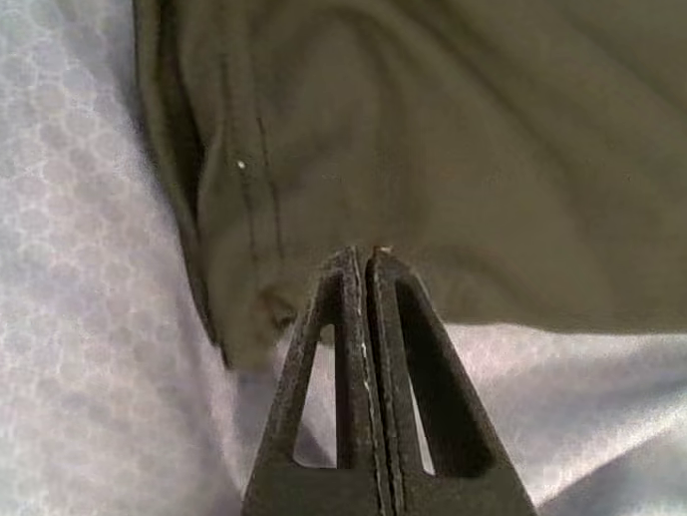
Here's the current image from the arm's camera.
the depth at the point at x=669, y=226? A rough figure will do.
10 in

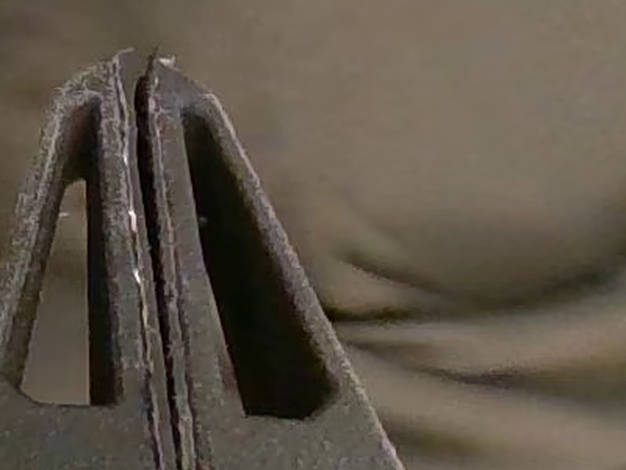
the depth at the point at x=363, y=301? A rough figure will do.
10 in

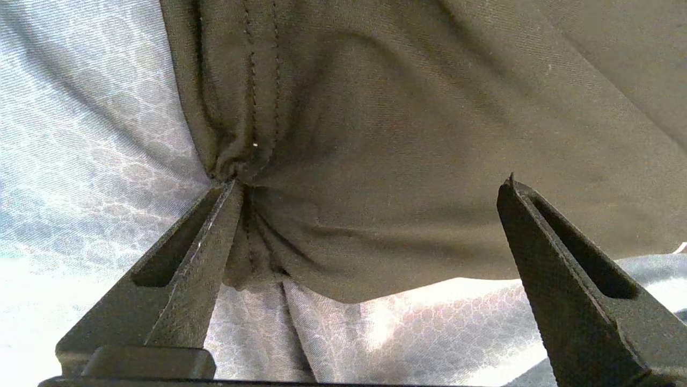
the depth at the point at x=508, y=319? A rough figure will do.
7 in

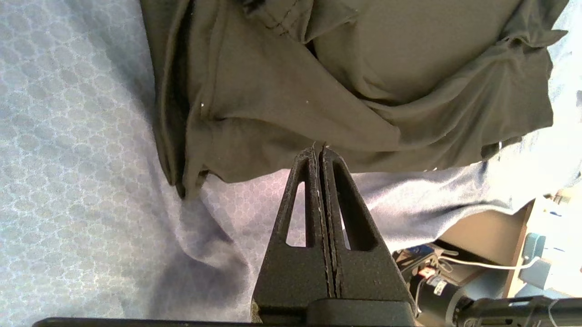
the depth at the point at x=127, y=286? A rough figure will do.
7 in

